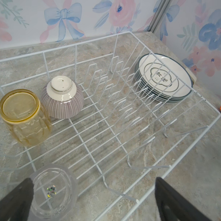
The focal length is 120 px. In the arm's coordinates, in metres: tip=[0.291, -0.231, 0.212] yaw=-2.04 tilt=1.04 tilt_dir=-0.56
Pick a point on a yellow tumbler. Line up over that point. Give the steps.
Yellow tumbler: pixel (25, 116)
Spot straight below the gripper: (77, 193)
Offset right in the image ≈ -0.097 m
Offset up in the image ≈ 0.098 m
Image right, in the arm's axes = (cos(yaw), sin(yaw)) = (cos(-2.04), sin(-2.04)) = (-0.452, -0.892)
Image up, in the arm's axes = (-sin(yaw), cos(yaw)) = (0.892, -0.452)
Move = offset right × image right + offset up × image up = -0.097 × (-0.452, -0.892) + 0.098 × (0.892, -0.452) = (0.131, 0.042) m
Goal = tip + move = (0.291, -0.231) + (0.131, 0.042) = (0.422, -0.189) m
Length of the move = √(0.131² + 0.042²) = 0.138 m
Lined up to begin with (within 0.02 m)? 0.138 ≥ 0.02, so no
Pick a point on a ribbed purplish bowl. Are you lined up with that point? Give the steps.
Ribbed purplish bowl: pixel (62, 98)
Spot straight below the gripper: (77, 193)
Offset right in the image ≈ -0.049 m
Offset up in the image ≈ 0.171 m
Image right, in the arm's axes = (cos(yaw), sin(yaw)) = (cos(-2.04), sin(-2.04)) = (-0.452, -0.892)
Image up, in the arm's axes = (-sin(yaw), cos(yaw)) = (0.892, -0.452)
Move = offset right × image right + offset up × image up = -0.049 × (-0.452, -0.892) + 0.171 × (0.892, -0.452) = (0.175, -0.034) m
Goal = tip + move = (0.291, -0.231) + (0.175, -0.034) = (0.466, -0.265) m
Length of the move = √(0.175² + (-0.034)²) = 0.178 m
Lined up (within 0.02 m)? 0.178 ≥ 0.02, so no
